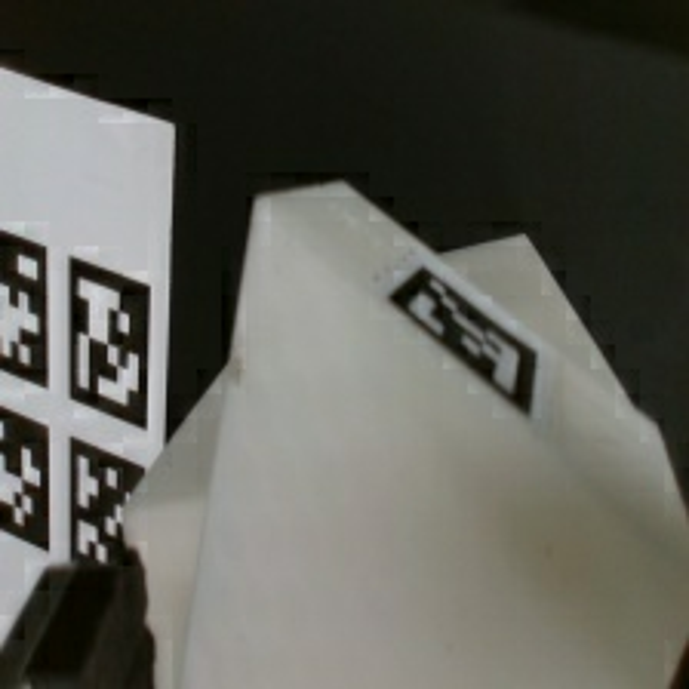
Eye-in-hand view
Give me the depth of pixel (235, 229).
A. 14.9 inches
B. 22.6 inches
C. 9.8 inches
C
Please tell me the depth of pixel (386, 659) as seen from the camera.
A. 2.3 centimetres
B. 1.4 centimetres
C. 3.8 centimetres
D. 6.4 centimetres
D
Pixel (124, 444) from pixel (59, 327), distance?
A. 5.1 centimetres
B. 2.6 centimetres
A
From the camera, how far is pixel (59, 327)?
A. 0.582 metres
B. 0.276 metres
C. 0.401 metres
B
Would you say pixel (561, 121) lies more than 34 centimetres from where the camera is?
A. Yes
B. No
B
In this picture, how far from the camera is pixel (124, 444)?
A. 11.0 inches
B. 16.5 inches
A
